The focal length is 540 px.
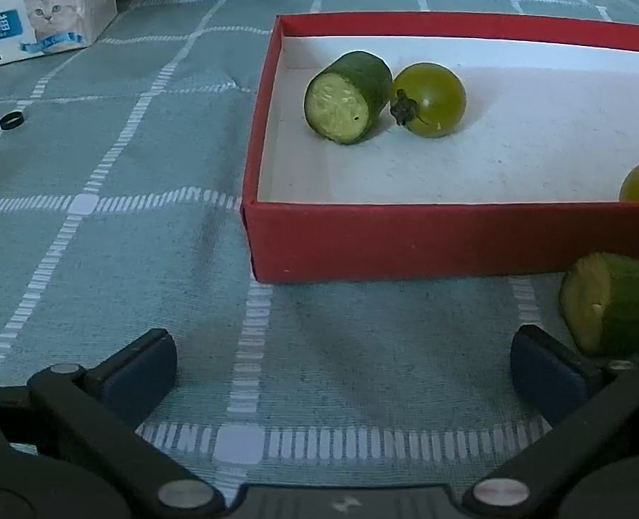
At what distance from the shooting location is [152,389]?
0.431 ft

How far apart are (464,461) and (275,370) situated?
2.37 inches

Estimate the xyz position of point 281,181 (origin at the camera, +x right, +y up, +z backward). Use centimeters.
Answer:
(-1.6, 3.2, -22.3)

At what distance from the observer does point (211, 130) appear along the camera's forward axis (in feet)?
0.85

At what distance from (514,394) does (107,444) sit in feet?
0.37

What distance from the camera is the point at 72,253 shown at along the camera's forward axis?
0.20 m

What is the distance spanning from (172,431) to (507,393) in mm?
95

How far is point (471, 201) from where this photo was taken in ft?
0.69

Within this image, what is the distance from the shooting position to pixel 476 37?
0.30 meters

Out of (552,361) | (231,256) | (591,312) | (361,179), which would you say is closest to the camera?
(552,361)

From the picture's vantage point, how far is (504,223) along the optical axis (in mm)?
161

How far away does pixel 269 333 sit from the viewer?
0.550ft

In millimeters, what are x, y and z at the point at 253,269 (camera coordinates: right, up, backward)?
(-22, -3, -178)

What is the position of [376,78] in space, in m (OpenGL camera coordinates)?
(0.026, 0.082, -0.235)

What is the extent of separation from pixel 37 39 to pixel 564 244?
394 millimetres

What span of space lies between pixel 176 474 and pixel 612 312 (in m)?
0.12

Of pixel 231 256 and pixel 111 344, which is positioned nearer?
pixel 111 344

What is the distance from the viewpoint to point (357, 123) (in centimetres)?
23.3

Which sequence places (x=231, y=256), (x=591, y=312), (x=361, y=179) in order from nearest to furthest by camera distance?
(x=591, y=312) < (x=231, y=256) < (x=361, y=179)

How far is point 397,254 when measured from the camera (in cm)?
17.1

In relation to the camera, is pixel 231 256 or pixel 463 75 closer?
pixel 231 256

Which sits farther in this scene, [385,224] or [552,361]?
[385,224]

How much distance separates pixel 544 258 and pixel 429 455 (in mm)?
82
